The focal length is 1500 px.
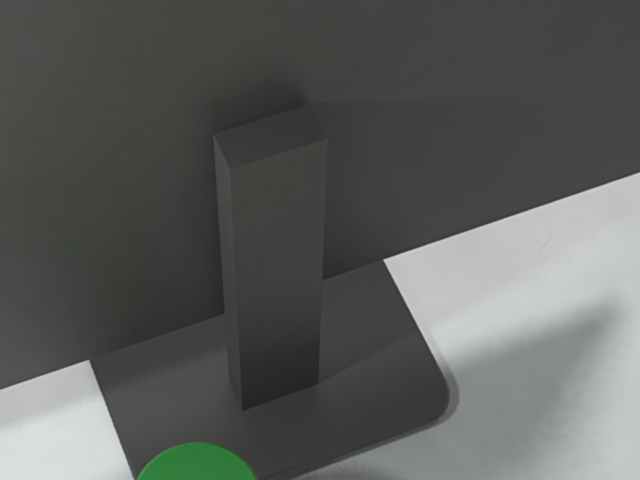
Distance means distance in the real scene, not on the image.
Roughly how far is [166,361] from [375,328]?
146 millimetres

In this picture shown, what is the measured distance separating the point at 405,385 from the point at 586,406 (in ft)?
0.408

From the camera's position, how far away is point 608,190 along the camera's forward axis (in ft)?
3.680

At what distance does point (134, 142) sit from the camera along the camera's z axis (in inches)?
30.40

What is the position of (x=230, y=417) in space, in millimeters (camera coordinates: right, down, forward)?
(-60, 118, 998)

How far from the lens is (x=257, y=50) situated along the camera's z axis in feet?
2.469

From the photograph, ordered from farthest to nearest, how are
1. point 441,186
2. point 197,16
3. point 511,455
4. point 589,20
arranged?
point 511,455
point 441,186
point 589,20
point 197,16

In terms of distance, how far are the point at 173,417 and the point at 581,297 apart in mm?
303

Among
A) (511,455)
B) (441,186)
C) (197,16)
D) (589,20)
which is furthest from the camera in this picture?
(511,455)

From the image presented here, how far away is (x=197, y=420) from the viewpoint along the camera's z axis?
0.996 m

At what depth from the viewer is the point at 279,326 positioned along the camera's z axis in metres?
0.930

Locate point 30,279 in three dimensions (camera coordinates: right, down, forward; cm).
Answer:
(-16.1, 2.2, 83.2)

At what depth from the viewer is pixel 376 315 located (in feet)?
3.428

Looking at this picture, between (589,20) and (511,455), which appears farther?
(511,455)

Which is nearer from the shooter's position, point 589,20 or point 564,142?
point 589,20

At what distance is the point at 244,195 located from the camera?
0.802 metres

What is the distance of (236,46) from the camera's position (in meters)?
0.744

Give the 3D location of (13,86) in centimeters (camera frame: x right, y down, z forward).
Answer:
(-14.4, -7.2, 70.3)

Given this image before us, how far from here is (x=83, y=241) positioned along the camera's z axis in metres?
0.823

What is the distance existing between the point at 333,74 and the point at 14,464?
14.55 inches

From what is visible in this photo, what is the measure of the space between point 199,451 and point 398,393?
0.190m

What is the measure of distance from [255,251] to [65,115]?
16.1 centimetres

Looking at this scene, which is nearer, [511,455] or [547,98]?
[547,98]
